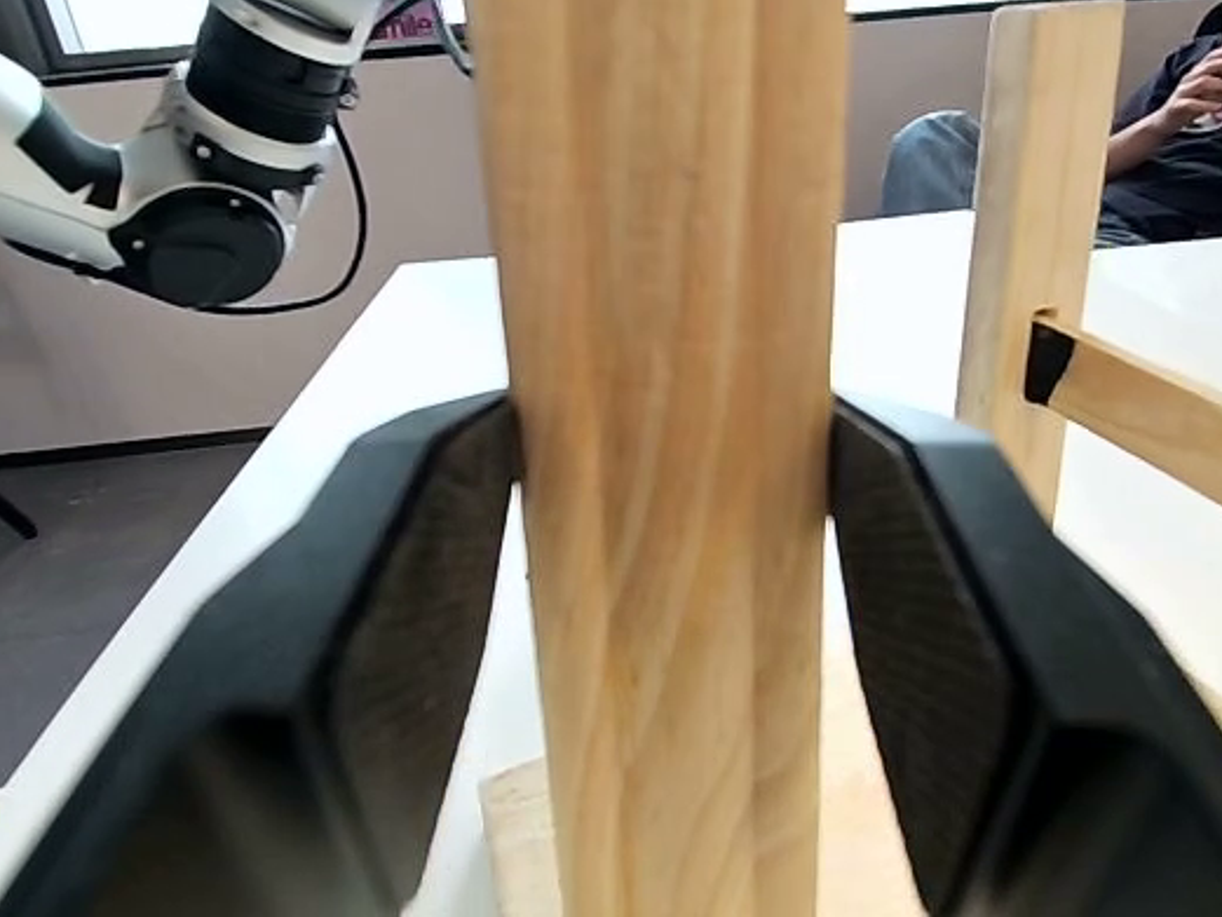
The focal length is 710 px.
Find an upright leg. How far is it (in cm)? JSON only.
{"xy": [662, 355], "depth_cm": 8.9}
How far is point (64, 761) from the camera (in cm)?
27.0
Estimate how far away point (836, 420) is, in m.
0.094
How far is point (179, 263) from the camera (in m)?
0.366
